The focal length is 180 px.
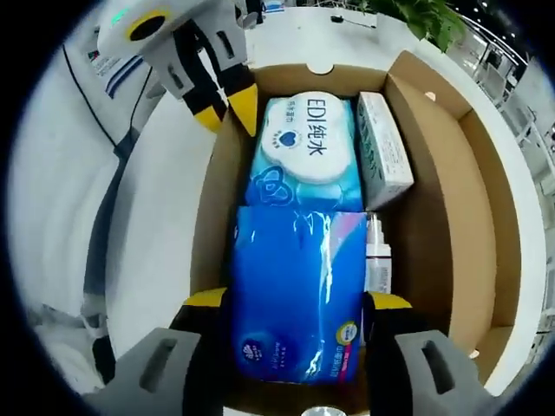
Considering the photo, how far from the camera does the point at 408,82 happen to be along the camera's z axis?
13.7 cm

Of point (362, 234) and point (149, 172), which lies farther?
point (149, 172)

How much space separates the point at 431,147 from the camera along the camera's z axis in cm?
10.1

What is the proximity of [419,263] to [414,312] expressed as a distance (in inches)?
1.85

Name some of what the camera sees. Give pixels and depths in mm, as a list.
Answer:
- white EDI wipes pack [303, 138]: 142 mm
- slim white carton [383, 156]: 128 mm
- small bottle [376, 259]: 137 mm
- blue soft pack [299, 295]: 106 mm

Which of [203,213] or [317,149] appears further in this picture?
[317,149]

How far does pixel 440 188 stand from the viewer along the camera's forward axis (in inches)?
3.53

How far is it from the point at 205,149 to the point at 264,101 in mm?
107

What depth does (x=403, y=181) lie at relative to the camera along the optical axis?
0.12 meters

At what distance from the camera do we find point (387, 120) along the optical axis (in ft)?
0.46

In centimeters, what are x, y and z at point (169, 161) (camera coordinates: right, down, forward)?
(-18.7, -7.7, 23.1)

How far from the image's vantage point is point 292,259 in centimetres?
11.4

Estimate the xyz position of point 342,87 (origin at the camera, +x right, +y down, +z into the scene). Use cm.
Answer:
(5.7, -13.6, 16.3)

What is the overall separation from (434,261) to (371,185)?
8.5 cm

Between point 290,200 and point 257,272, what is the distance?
0.191ft

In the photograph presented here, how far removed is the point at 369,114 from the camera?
14.5cm

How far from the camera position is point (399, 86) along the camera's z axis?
127 mm

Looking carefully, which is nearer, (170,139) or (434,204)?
(434,204)
